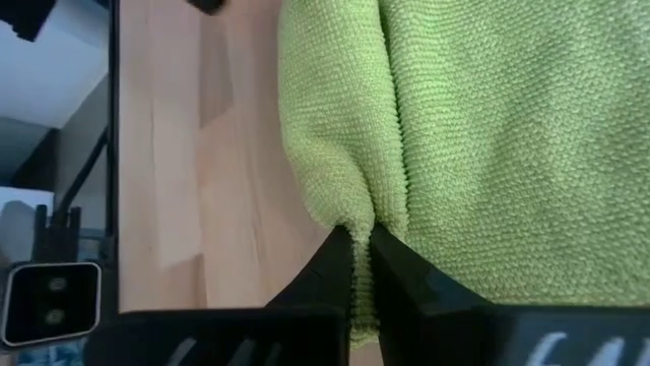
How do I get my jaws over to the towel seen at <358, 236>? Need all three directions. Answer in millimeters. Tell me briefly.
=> 2mm left, 7mm up and 10mm back to reach the towel seen at <358, 236>.
